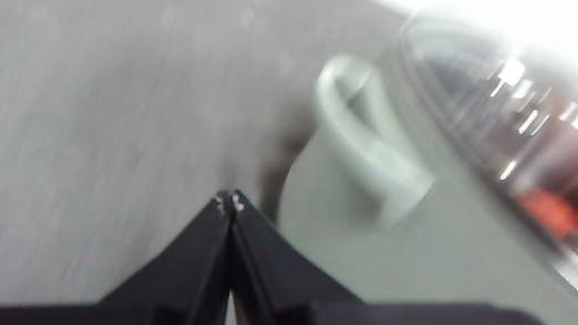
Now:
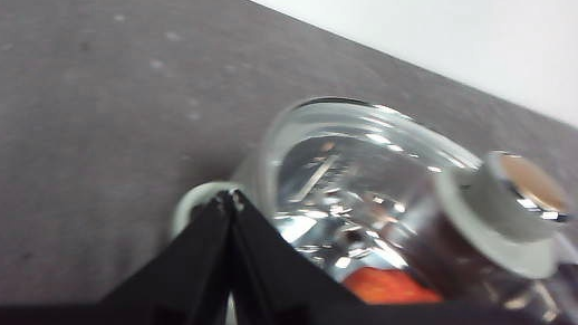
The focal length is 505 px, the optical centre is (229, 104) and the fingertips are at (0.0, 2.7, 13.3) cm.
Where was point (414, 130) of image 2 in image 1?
[550, 56]
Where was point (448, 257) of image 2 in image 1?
out of view
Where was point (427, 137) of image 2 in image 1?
[562, 66]
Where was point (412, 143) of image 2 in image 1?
[548, 75]
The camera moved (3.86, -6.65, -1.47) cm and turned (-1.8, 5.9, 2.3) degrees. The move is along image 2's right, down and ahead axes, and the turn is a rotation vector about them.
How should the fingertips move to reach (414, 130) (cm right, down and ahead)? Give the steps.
Match in image 1: (550, 56)
Lens distortion: small
Without the rotation = (550, 56) rotated by (1.8, -5.9, -2.3) degrees = (480, 32)
Parallax in y = 32 - 130 = -98 px
Pixels from centre = 32 - 104 = -72 px
Depth = (focal length · move down - pixels from centre · move ahead) / parallax = (505 · (-6.65) - (-72) · (-1.47)) / (-98) = (-3358.25 - 105.84) / (-98) = -3464.09 / (-98) = 35.3 cm
Right of the camera = (x - centre x) · depth / focal length = (414 - 229) · 35.3 / 505 = 12.9 cm
Down from the camera = (y - centre y) · depth / focal length = (130 - 104) · 35.3 / 505 = 1.8 cm
From the fingertips = (right, down, depth) - fingertips = (12.9, 1.8, 35.3) - (0.0, 2.7, 13.3) = (12.9, -0.9, 22.0) cm
Between the fingers? no
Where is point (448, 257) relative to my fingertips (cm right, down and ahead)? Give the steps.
Match in image 1: out of view, so can't triangulate
Estimated depth ≈ 26.8 cm
Right of the camera ≈ 11.5 cm
Down from the camera ≈ 8.0 cm
From the fingertips = (right, down, depth) - fingertips = (11.5, 8.0, 26.8) - (0.0, 2.7, 13.3) = (11.5, 5.3, 13.5) cm
Between the fingers? no
